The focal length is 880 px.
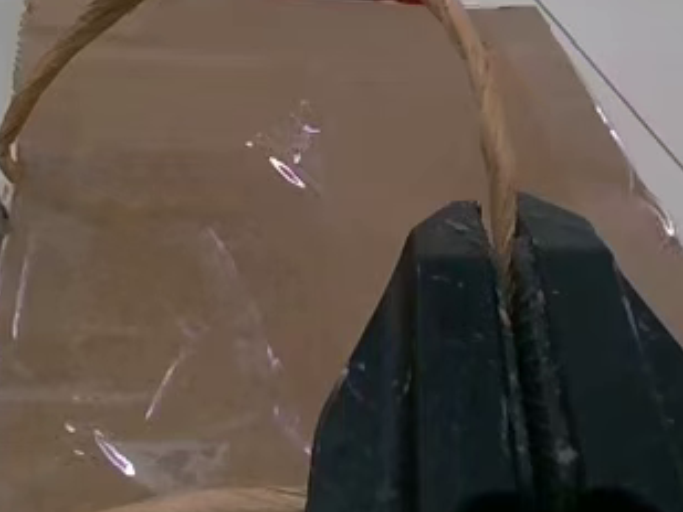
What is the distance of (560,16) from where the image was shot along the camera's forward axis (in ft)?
1.373

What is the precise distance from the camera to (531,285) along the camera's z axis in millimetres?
74

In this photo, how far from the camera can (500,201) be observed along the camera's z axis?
3.63 inches

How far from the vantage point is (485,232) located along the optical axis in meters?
0.083

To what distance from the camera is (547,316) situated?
0.070 meters
